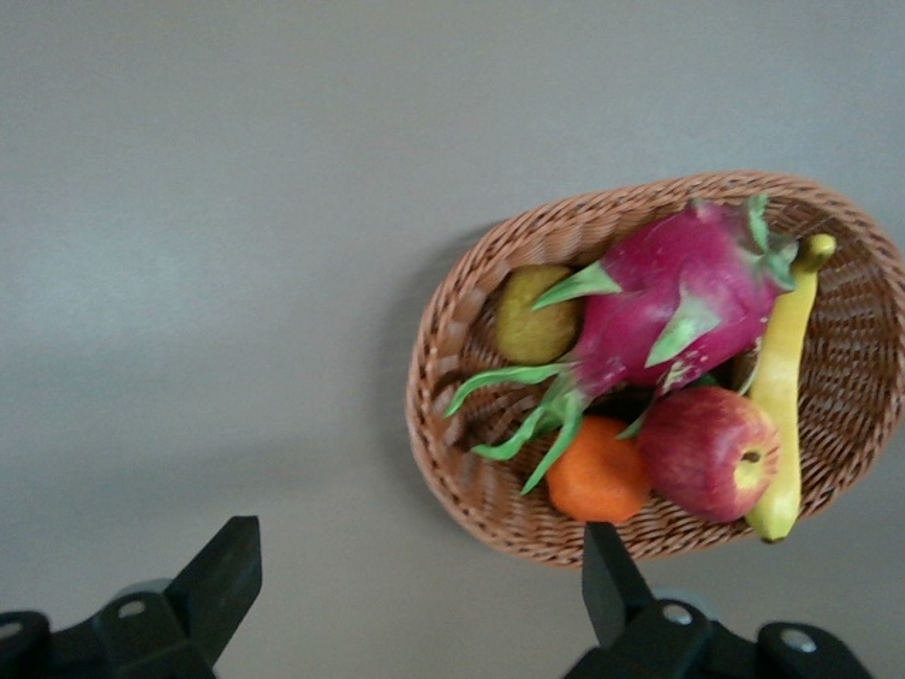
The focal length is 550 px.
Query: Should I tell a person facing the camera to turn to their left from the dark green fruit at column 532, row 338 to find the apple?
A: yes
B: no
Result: A
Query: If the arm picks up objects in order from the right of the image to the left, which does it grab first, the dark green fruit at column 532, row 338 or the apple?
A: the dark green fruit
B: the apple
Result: B
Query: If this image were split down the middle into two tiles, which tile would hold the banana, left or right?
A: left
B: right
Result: B
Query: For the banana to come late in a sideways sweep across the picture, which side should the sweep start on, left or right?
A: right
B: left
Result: B
